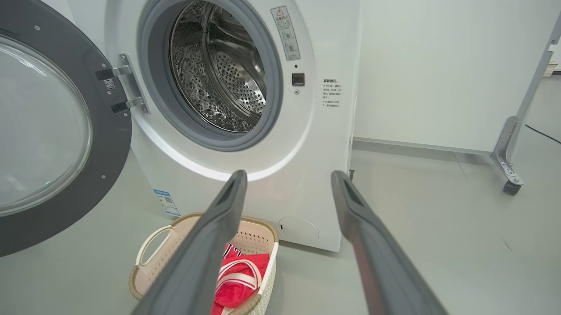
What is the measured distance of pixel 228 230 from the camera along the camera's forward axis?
0.279 feet

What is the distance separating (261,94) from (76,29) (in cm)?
52.7

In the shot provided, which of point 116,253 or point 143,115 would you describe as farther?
point 116,253

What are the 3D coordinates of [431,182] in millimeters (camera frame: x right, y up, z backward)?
(589, -36, -828)

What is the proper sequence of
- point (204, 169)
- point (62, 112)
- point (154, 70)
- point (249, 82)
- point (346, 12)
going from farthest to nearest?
point (249, 82) → point (204, 169) → point (154, 70) → point (62, 112) → point (346, 12)

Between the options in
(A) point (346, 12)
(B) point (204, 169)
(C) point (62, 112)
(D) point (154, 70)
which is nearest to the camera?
(A) point (346, 12)

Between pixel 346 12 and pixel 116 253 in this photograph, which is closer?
pixel 346 12

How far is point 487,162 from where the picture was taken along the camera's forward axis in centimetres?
90.6

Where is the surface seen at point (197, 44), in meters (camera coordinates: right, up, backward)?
(-0.294, 0.451, -0.743)

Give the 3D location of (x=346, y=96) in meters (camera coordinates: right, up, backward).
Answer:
(0.106, 0.125, -0.348)

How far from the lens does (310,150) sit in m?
0.421

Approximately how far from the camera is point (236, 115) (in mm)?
860

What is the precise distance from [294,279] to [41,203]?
1.807 feet

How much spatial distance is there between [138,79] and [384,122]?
87.9cm

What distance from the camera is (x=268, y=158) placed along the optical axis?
19.10 inches

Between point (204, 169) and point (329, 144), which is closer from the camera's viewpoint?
point (329, 144)

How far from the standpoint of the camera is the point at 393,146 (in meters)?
1.074

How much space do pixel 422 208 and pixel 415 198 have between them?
0.047 metres

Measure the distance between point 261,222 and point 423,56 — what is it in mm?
786

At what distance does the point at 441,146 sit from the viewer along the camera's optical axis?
882 millimetres

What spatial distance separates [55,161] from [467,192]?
117.6cm

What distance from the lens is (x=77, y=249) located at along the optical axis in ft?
2.199

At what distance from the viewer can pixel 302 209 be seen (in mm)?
520
